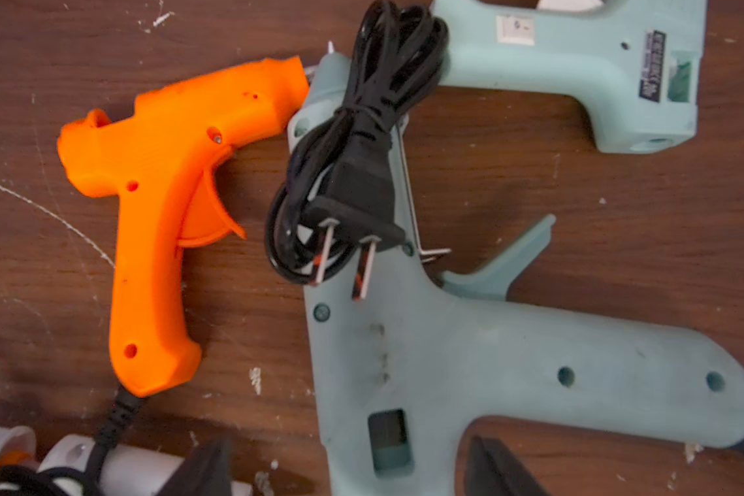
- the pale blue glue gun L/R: right
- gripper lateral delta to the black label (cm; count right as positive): 12
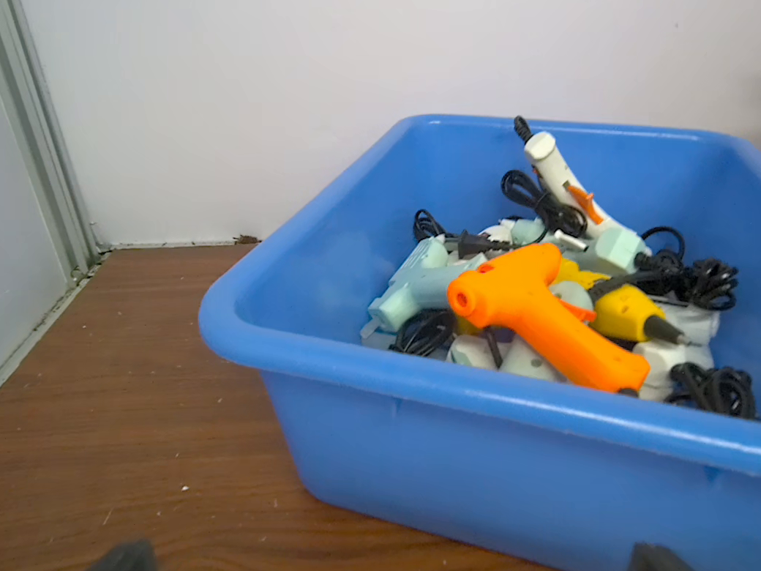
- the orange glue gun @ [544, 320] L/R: right
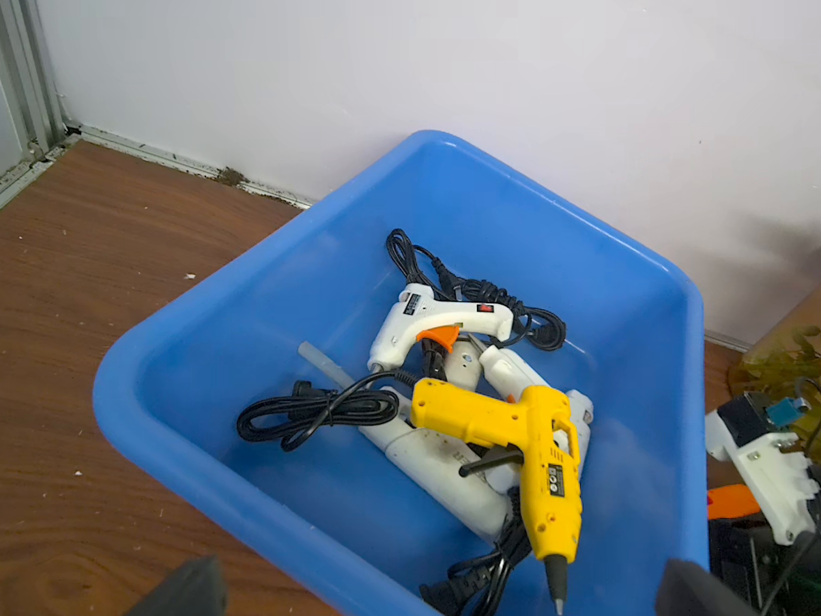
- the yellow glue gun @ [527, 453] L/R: right
